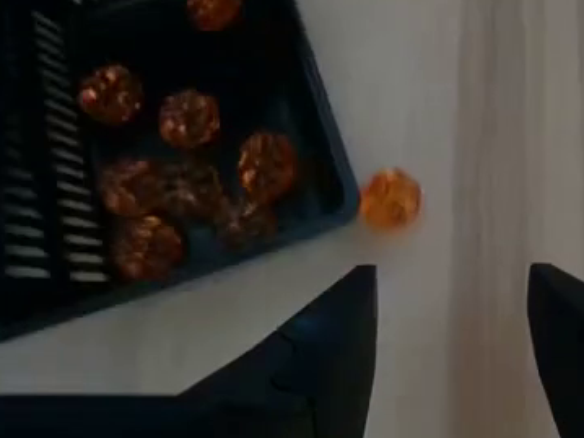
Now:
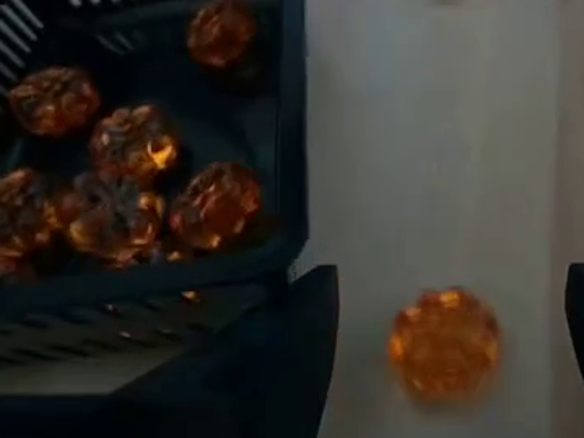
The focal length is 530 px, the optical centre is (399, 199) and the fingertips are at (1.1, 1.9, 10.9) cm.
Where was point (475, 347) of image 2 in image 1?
[406, 204]
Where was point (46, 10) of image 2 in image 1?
[58, 15]
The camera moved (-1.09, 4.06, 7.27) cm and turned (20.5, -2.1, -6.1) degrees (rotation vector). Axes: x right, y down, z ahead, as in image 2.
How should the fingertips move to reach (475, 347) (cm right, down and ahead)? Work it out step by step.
Same point in image 1: (406, 204)
Lens distortion: small
Without the rotation = (406, 204) rotated by (-20.5, 2.1, 6.1) degrees = (416, 405)
Shift in x = 416 − 475 = -59 px
Pixels from centre = 416 − 399 = 17 px
Depth = (focal length × move right − pixels from centre × move ahead) / shift = (530 × (-1.09) − 17 × 7.27) / (-59) = (-577.7 − 123.59) / (-59) = -701.29 / (-59) = 11.9 cm
Right of the camera = (x − centre x) × depth / focal length = (475 − 399) × 11.9 / 530 = 1.7 cm
Down from the camera = (y − centre y) × depth / focal length = (347 − 199) × 11.9 / 530 = 3.3 cm
Offset = (right, down, depth) − fingertips = (1.7, 3.3, 11.9) − (1.1, 1.9, 10.9) = (0.6, 1.4, 1.0) cm
Is that point where the fingertips would close? maybe
